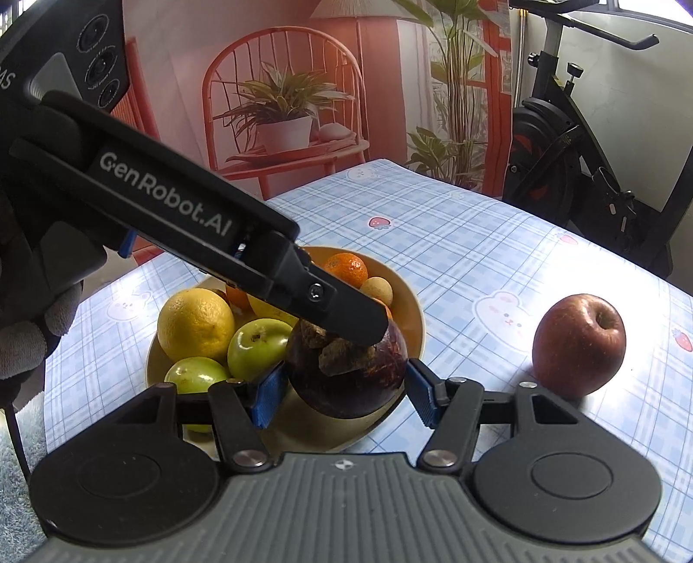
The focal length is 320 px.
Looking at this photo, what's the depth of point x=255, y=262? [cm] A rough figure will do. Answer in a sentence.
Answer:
Point x=255, y=262 is at a depth of 8 cm.
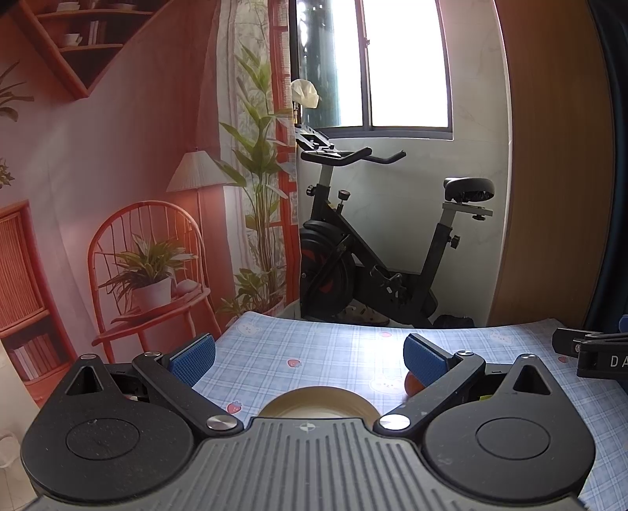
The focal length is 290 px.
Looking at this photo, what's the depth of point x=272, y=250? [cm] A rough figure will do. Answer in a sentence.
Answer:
Point x=272, y=250 is at a depth of 123 cm.
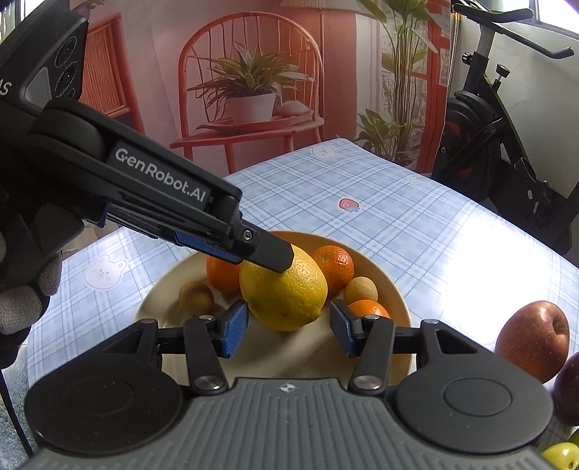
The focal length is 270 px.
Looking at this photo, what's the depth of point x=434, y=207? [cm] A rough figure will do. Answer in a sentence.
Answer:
Point x=434, y=207 is at a depth of 31 cm.
